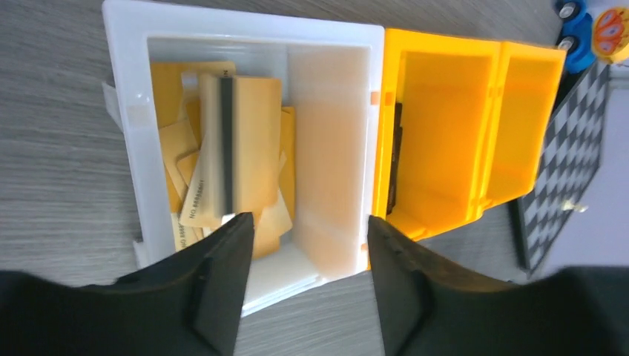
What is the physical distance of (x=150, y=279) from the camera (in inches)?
2.83

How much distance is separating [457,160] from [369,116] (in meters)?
0.128

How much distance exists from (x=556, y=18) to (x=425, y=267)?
525 millimetres

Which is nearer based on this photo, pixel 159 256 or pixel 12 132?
pixel 159 256

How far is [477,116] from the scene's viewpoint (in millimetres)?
239

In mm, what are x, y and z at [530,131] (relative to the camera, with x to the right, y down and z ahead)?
(215, -47, 316)

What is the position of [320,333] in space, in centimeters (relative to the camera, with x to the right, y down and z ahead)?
(0.6, 15.5, 31.9)

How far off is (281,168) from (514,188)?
0.870 feet

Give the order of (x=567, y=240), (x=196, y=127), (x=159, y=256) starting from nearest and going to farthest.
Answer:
(x=159, y=256) → (x=196, y=127) → (x=567, y=240)

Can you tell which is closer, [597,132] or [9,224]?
[9,224]

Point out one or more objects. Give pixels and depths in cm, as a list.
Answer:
- white bin (127, 90): 10.2 cm

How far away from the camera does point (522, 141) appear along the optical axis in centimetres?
32.3

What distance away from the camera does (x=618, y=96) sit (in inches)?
26.57

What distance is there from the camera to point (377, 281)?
0.388ft

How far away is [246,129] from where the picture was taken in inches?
7.68

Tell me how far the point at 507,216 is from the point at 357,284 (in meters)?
0.329

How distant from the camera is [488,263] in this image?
52.4cm

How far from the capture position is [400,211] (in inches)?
12.28
